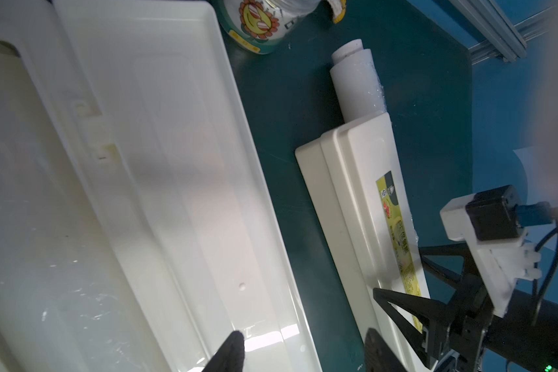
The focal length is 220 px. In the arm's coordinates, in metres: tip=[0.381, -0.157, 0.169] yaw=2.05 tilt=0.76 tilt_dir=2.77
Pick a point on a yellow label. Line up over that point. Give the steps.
Yellow label: at (236, 37)
Going straight down, the gripper lands at: (224, 268)
Error right in the image: about 0.015 m
Error up in the image: about 0.206 m
Image right, in the arm's axes = (cos(yaw), sin(yaw)) = (cos(2.05), sin(2.05)) = (-0.461, 0.887)
Image up, in the arm's axes = (-sin(yaw), cos(yaw)) = (-0.887, -0.461)
Move = error right * image right + error up * image up = 0.015 * (-0.461, 0.887) + 0.206 * (-0.887, -0.461) = (-0.190, -0.082) m
Target = tip + move = (0.381, -0.157) + (-0.190, -0.082) = (0.191, -0.239) m
Length of the move = sqrt((-0.190)^2 + (-0.082)^2) = 0.207 m
Already lined up (within 0.02 m)? 0.207 >= 0.02, so no
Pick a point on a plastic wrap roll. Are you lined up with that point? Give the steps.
Plastic wrap roll: at (358, 89)
Going straight down, the gripper lands at: (224, 268)
Error right in the image: about 0.147 m
Error up in the image: about 0.181 m
Image right, in the arm's axes = (cos(yaw), sin(yaw)) = (cos(2.05), sin(2.05)) = (-0.461, 0.887)
Image up, in the arm's axes = (-sin(yaw), cos(yaw)) = (-0.887, -0.461)
Move = error right * image right + error up * image up = 0.147 * (-0.461, 0.887) + 0.181 * (-0.887, -0.461) = (-0.228, 0.047) m
Target = tip + move = (0.381, -0.157) + (-0.228, 0.047) = (0.153, -0.110) m
Length of the move = sqrt((-0.228)^2 + 0.047^2) = 0.233 m
Lined up (within 0.02 m)? 0.233 >= 0.02, so no
